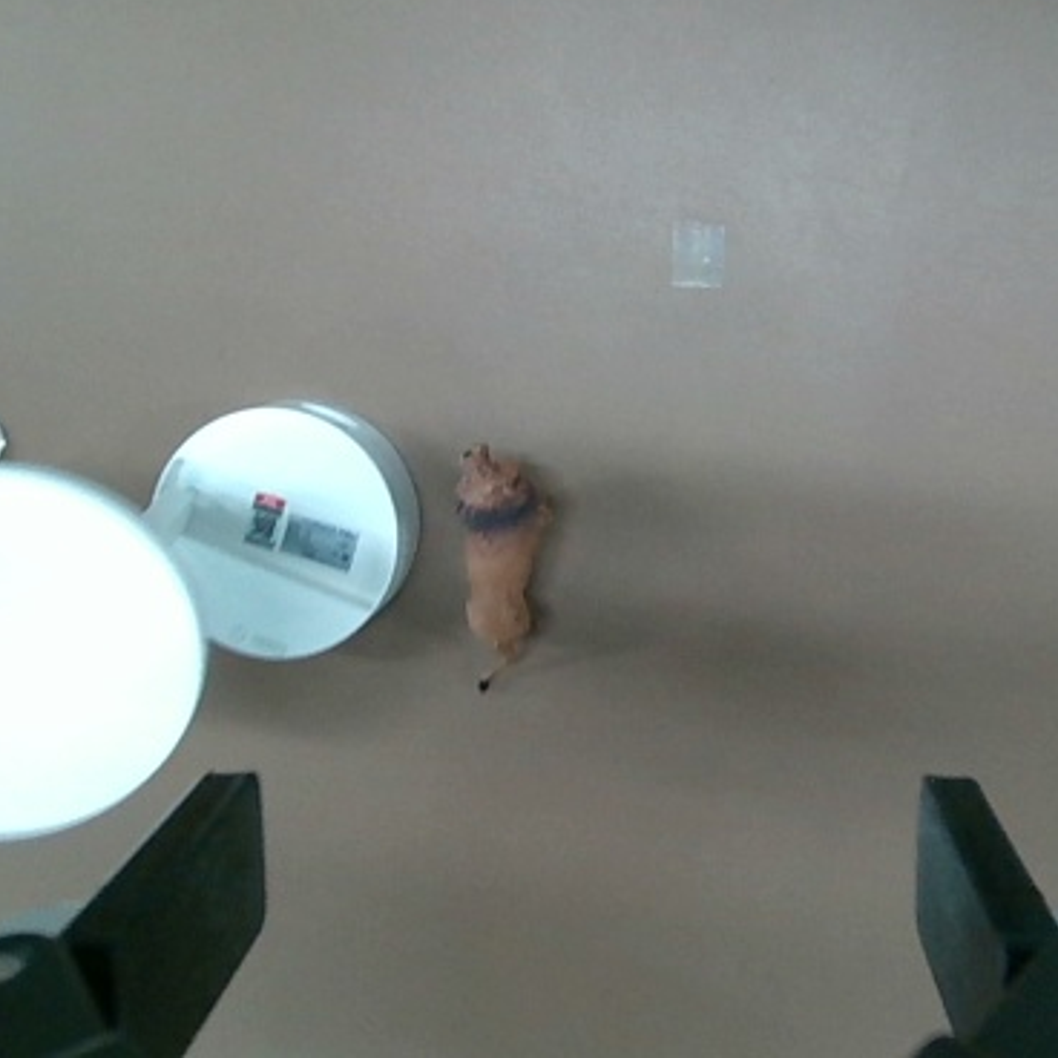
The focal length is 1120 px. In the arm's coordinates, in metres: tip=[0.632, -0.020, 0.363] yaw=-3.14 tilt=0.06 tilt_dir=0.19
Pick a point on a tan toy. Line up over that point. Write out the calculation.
Tan toy: at (504, 513)
Spot straight below the gripper: (690, 433)
Gap right in the image ≈ -0.077 m
Gap up in the image ≈ -0.023 m
Image right, in the arm's axes = (cos(yaw), sin(yaw)) = (cos(-3.14), sin(-3.14)) = (-1.000, -0.002)
Image up, in the arm's axes = (-sin(yaw), cos(yaw)) = (0.002, -1.000)
Move = gap right × image right + gap up × image up = -0.077 × (-1.000, -0.002) + (-0.023) × (0.002, -1.000) = (0.077, 0.023) m
Goal = tip + move = (0.632, -0.020) + (0.077, 0.023) = (0.709, 0.003) m
Length of the move = √(0.077² + 0.023²) = 0.080 m
Lined up to begin with (within 0.02 m)? 0.080 ≥ 0.02, so no
